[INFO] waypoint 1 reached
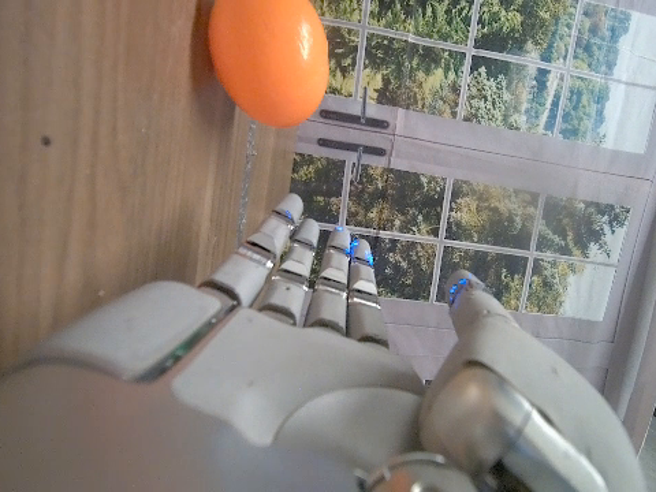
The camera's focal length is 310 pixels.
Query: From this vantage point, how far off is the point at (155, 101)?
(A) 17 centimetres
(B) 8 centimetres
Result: A
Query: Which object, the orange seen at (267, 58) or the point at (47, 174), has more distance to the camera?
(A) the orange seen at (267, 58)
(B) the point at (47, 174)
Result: A
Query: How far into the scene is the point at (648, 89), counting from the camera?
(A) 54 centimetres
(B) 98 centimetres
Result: A
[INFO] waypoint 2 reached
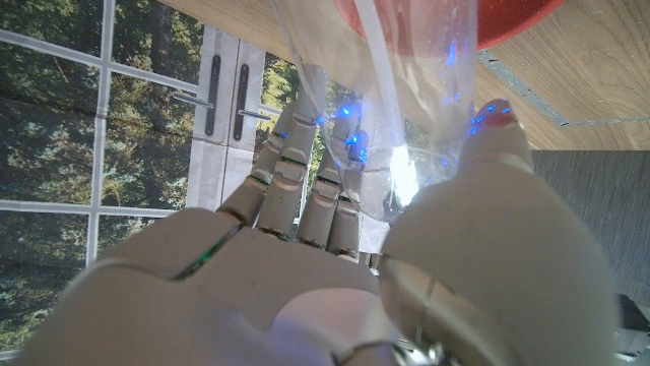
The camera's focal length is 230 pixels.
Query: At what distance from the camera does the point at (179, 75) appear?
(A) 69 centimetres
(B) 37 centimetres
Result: B
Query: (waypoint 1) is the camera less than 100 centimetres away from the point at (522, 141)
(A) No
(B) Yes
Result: B
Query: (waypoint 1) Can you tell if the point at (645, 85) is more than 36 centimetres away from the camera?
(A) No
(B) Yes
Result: B
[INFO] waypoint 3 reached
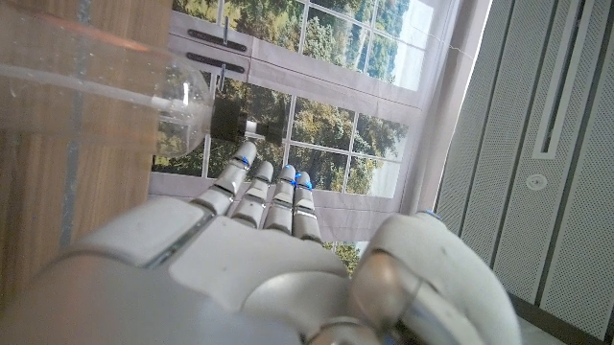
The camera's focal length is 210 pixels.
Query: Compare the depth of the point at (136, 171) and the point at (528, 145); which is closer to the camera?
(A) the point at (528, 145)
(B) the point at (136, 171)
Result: B
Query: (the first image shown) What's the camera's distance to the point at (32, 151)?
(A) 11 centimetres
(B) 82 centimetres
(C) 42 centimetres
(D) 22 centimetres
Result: A
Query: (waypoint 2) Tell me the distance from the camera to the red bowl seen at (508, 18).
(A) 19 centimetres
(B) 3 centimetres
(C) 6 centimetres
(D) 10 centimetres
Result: A
